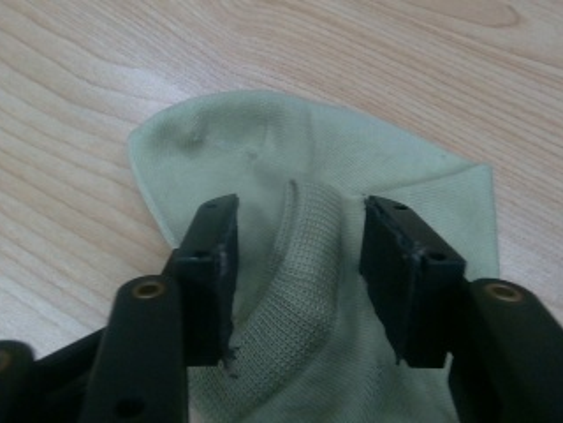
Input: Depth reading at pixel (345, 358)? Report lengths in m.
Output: 0.091 metres
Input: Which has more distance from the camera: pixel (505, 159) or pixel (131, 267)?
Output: pixel (505, 159)
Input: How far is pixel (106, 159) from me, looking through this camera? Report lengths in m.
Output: 0.116 metres
